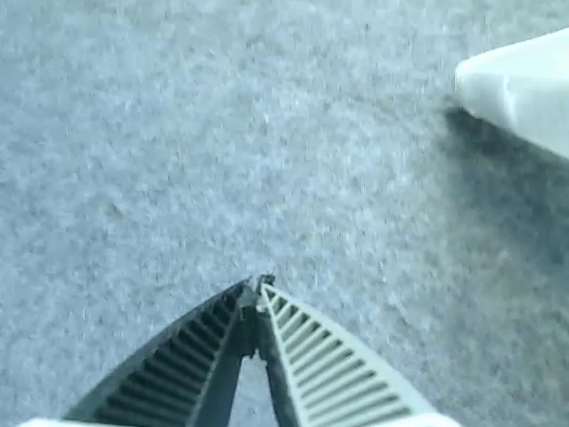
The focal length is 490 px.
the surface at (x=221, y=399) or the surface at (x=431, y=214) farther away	the surface at (x=431, y=214)
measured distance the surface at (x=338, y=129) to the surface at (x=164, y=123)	9.9 centimetres
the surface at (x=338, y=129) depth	25.5 centimetres
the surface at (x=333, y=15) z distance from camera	28.9 centimetres
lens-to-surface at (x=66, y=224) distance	25.8 centimetres
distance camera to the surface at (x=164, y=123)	27.6 centimetres
